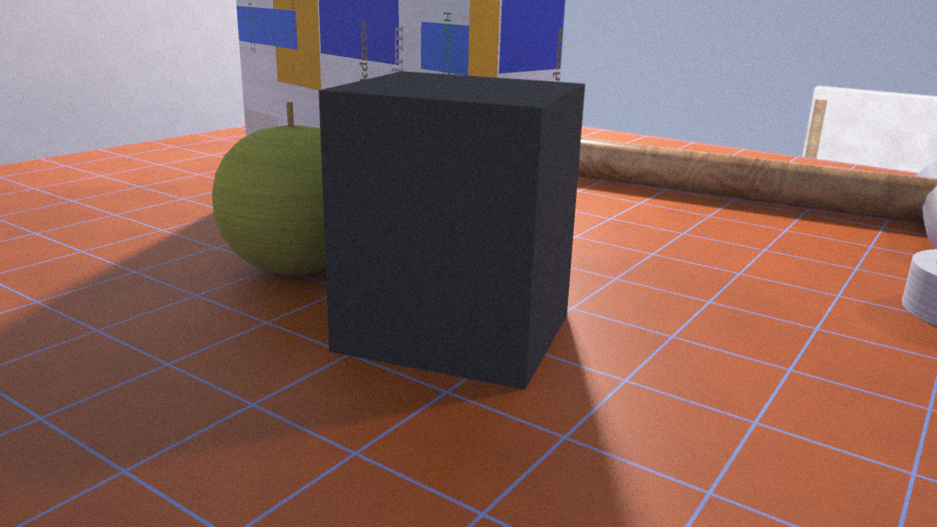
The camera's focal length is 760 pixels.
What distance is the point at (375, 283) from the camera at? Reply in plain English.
Its depth is about 24.3 cm.
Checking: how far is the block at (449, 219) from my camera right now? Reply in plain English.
Its depth is about 22.7 cm.
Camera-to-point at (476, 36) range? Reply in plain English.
28.5 cm from the camera.
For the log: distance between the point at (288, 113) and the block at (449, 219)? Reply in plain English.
Around 11.5 cm, point to point.
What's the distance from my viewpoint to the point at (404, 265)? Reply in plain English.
Depth: 23.7 cm.
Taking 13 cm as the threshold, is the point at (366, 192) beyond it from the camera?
yes
